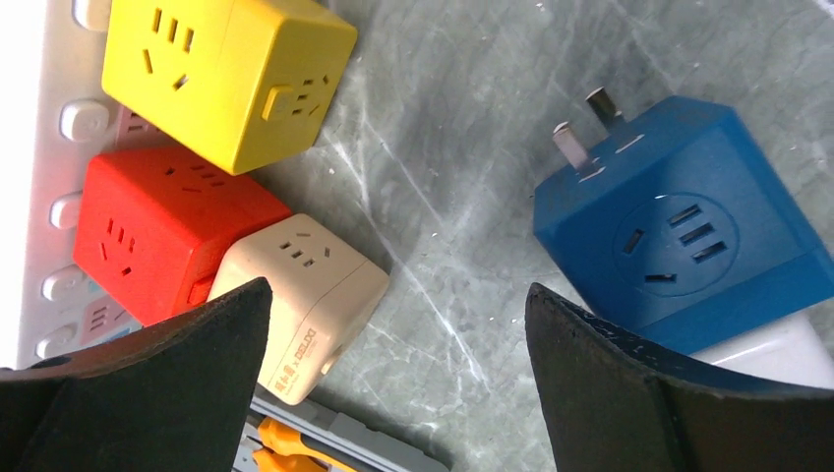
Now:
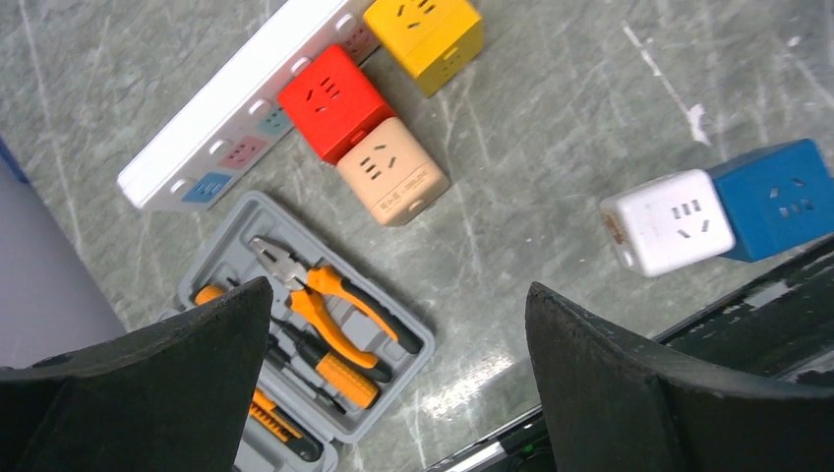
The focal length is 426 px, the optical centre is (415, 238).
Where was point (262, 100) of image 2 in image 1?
[53, 276]
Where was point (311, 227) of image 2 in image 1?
hidden
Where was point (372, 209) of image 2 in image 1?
[268, 391]
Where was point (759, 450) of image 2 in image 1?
on the gripper
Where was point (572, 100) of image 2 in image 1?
[556, 69]
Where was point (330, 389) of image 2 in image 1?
out of view
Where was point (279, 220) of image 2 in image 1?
hidden
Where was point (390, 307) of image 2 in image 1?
[367, 459]
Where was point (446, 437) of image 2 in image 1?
out of view
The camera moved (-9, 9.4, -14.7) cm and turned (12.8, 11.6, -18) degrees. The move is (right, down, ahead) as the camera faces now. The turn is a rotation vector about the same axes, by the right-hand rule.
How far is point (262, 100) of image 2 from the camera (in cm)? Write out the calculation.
In image 1: (53, 276)
Lens distortion: small
Corrected for the turn = (53, 276) rotated by (-12.8, -11.6, 18) degrees = (-146, 233)
Shift in x = -146 - 262 = -408 px
Pixels from centre = -146 - 415 = -561 px
Depth = (focal length × move right - pixels from centre × move ahead) / shift = (426 × (-9) - (-561) × (-14.7)) / (-408) = (-3834 - 8246.7) / (-408) = -12080.7 / (-408) = 29.6 cm
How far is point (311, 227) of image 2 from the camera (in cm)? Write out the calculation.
In image 1: hidden, so can't triangulate
Depth ≈ 36.5 cm
